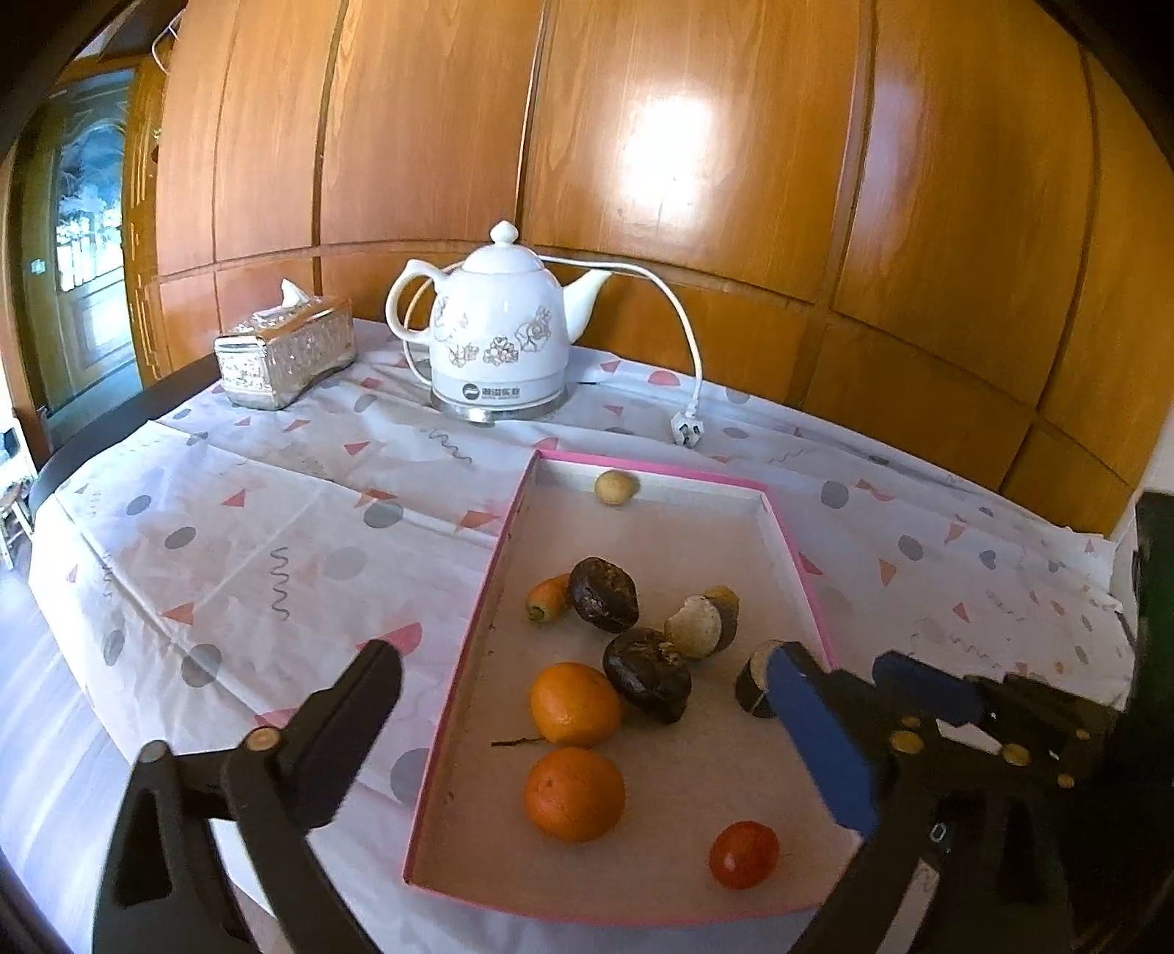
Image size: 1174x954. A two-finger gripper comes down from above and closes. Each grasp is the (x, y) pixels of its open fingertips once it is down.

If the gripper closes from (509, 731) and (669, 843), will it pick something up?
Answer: Yes

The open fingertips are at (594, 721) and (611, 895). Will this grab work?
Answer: Yes

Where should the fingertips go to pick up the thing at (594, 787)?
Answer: [[501, 782], [643, 823]]

